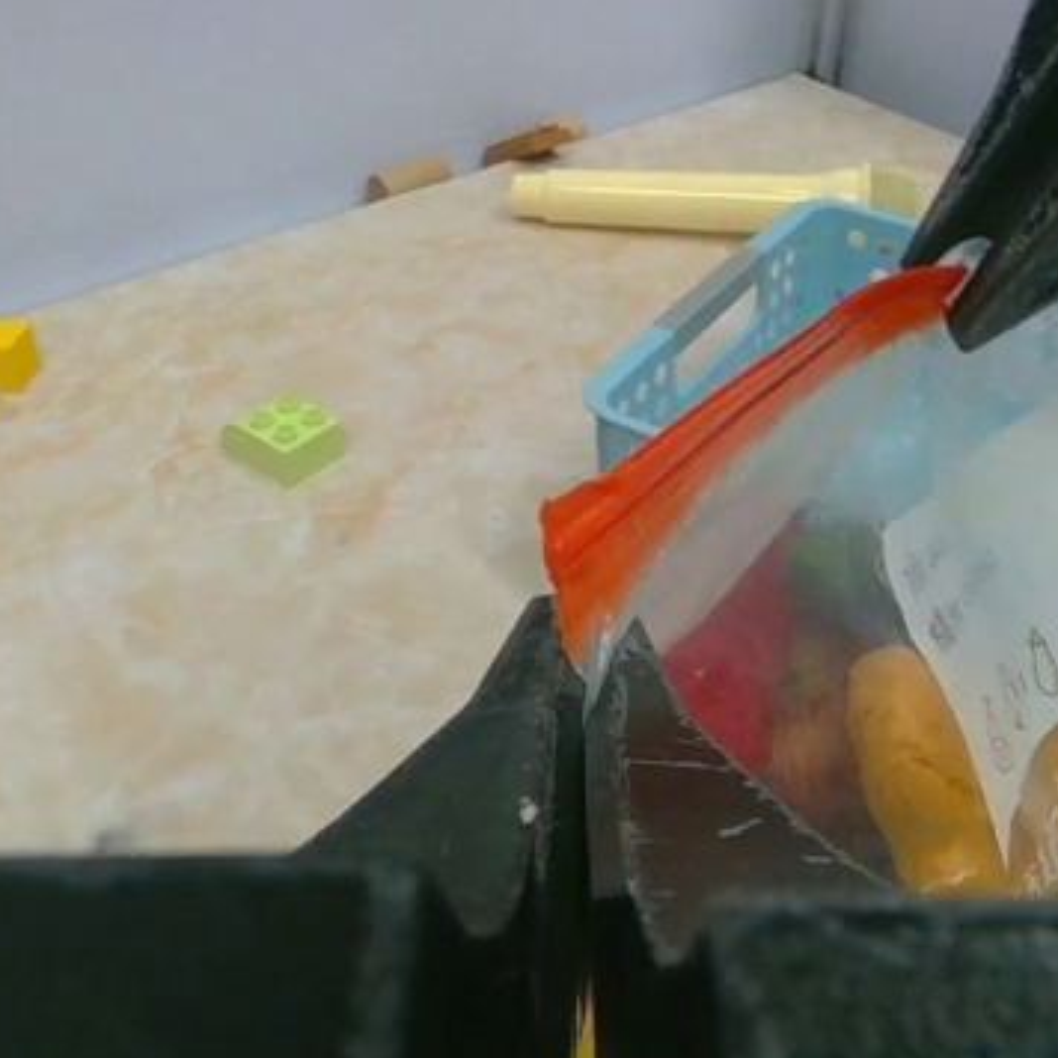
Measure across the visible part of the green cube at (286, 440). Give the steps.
Actual size ≈ 4.6 cm
Edges: (242, 463), (335, 416)
Size in the image = √((335 - 242)² + (463 - 416)²) = 104 px
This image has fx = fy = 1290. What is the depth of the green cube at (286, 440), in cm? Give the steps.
Depth = focal length × actual size / size in the image = 1290 × 4.6 / 104 = 57.1 cm
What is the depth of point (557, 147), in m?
0.864
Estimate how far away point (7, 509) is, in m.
0.549
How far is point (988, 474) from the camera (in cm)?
24.7
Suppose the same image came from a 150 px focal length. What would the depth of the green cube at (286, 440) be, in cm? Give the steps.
Depth = focal length × actual size / size in the image = 150 × 4.6 / 104 = 6.6 cm
